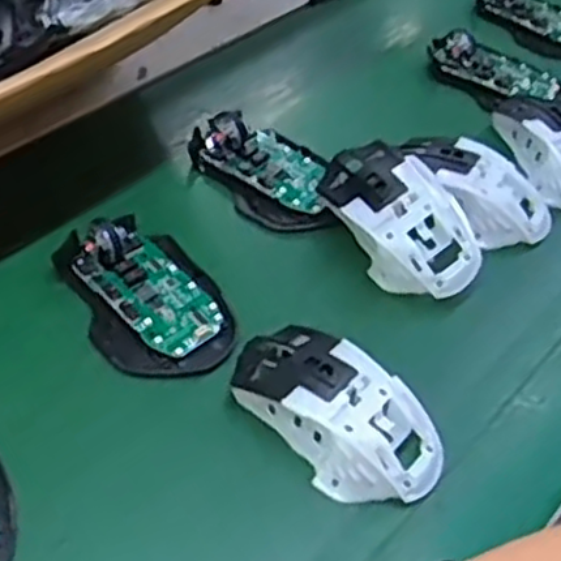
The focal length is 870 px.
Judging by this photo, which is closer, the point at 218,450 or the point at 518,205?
the point at 218,450

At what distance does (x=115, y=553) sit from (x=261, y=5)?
0.469m

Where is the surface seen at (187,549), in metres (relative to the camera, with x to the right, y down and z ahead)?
(-0.043, 0.124, 0.421)

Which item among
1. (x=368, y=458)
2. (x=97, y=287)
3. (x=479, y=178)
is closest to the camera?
(x=368, y=458)

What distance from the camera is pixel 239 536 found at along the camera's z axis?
0.425 meters

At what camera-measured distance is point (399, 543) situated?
1.394 feet

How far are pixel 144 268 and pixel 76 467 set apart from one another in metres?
0.123

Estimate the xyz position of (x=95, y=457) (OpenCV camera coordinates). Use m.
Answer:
(-0.089, 0.085, 0.439)

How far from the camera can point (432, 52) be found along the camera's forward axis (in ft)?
2.204

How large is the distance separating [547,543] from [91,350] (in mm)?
252

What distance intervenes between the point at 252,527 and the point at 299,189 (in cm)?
22.2

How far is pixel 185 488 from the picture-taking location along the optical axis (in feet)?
1.427

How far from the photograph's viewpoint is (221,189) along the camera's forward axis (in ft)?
1.863

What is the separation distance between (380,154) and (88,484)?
0.855 ft

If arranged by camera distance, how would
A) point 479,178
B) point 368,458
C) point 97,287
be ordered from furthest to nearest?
point 479,178 > point 97,287 > point 368,458

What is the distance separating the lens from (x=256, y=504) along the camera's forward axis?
0.434 meters

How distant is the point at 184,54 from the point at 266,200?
187 mm

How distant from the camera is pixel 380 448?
42.4cm

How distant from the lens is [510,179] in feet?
1.819

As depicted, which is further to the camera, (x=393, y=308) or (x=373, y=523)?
(x=393, y=308)

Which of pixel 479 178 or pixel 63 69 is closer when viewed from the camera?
pixel 63 69

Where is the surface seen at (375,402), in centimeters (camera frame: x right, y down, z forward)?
(4.7, 6.0, 43.7)

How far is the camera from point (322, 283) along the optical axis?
55.4 centimetres
